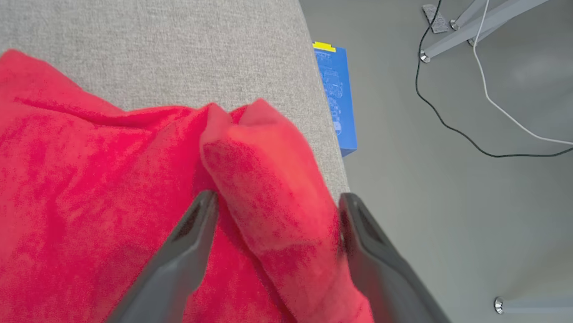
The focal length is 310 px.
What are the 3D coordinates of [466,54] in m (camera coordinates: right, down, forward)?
(0.621, -0.371, 1.107)

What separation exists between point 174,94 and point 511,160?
113.1cm

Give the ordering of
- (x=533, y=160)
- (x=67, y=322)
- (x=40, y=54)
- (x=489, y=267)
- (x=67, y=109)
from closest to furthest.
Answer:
1. (x=67, y=322)
2. (x=67, y=109)
3. (x=40, y=54)
4. (x=489, y=267)
5. (x=533, y=160)

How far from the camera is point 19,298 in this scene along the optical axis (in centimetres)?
11.6

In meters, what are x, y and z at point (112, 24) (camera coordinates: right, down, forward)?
(-0.113, -0.089, 0.195)

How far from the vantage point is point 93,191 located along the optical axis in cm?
13.8

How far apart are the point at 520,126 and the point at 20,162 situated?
4.262 ft

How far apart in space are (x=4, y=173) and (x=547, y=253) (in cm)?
124.2

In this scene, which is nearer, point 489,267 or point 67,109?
point 67,109

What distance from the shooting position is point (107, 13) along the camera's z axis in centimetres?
19.6

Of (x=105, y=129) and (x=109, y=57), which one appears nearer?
(x=105, y=129)

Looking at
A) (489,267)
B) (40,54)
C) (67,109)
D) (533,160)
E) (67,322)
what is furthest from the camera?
(533,160)

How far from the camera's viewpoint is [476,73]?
108.0cm

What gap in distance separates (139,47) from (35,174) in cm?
10.7

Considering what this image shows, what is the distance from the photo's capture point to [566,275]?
903 mm

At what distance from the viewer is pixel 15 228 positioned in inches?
4.82

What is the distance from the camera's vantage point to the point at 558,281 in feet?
2.961

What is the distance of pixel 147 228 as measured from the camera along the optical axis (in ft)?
0.447

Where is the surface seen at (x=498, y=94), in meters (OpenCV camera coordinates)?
(0.704, -0.223, 1.063)

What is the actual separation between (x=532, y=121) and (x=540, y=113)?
51 millimetres

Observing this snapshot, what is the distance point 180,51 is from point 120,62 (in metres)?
0.041

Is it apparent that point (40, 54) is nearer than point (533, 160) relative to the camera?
Yes

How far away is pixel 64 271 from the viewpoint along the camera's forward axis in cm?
12.5
